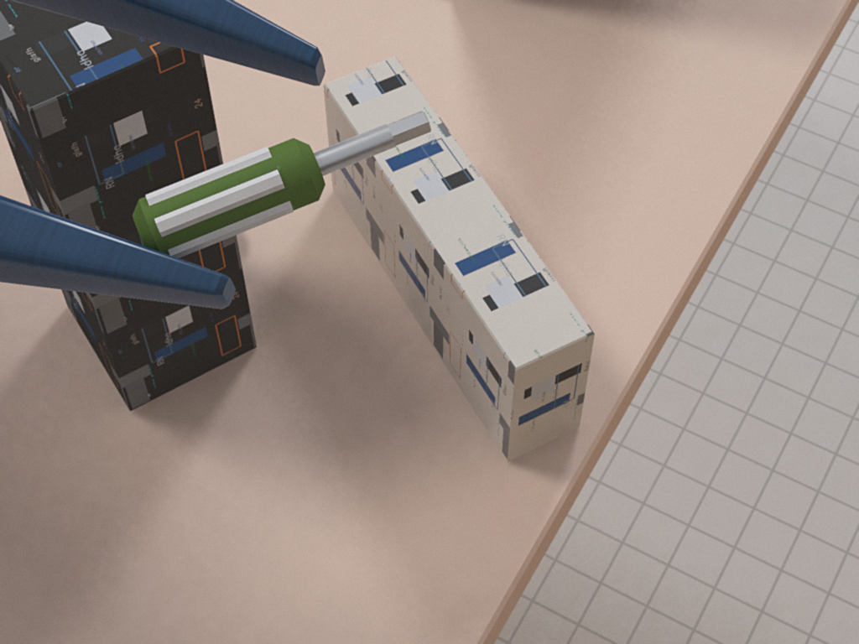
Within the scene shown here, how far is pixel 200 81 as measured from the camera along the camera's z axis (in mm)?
565

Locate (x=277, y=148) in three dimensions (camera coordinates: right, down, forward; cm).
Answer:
(-3.8, -4.3, 37.2)

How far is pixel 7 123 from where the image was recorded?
1.978 feet

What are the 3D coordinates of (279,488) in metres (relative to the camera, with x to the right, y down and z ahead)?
(-0.068, 0.075, 0.681)

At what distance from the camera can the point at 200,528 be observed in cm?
67.0

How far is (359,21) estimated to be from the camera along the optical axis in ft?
2.77

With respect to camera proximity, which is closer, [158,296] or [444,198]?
[158,296]

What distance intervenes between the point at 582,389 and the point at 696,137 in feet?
0.64

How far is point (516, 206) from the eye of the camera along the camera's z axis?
77.0cm

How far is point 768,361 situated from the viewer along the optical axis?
156.6cm

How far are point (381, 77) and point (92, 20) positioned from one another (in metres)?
0.32

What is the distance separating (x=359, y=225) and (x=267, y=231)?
1.87 inches

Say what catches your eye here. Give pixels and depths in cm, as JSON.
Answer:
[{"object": "screwdriver", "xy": [256, 189], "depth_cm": 36.7}]

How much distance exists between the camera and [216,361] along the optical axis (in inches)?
28.01

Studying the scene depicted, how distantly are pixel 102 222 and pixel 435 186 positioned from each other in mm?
156

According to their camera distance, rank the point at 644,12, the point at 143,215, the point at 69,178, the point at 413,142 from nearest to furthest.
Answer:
the point at 143,215 < the point at 69,178 < the point at 413,142 < the point at 644,12

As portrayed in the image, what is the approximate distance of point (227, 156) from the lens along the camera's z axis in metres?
0.79

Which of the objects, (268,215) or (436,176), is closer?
(268,215)
